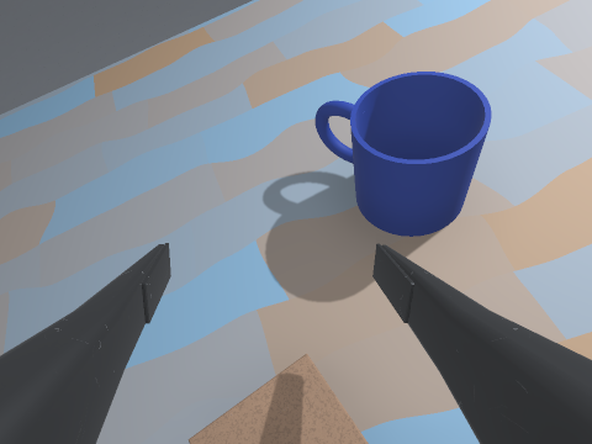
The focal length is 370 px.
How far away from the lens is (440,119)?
0.259 meters

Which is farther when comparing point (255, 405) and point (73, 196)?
point (73, 196)

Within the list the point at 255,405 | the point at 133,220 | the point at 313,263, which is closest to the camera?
the point at 255,405

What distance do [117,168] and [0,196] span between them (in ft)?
0.452

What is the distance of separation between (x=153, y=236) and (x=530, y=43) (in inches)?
14.29

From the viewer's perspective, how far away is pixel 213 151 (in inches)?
13.58

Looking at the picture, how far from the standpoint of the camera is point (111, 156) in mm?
369

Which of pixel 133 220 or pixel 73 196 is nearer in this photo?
pixel 133 220

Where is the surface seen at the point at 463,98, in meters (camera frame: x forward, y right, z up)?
(0.233, 0.099, 0.074)

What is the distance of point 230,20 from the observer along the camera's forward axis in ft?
1.529

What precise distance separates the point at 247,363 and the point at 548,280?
18.7cm

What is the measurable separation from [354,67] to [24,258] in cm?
35.7

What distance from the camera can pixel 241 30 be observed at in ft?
1.471

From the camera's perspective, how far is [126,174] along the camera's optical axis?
13.78 inches

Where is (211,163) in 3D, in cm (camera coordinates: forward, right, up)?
(33.7, -7.8, 5.4)

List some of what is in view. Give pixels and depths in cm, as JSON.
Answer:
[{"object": "mug", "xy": [411, 132], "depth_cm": 27.9}]

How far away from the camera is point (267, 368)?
9.15 inches

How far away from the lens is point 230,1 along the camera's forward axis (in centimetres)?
203.7
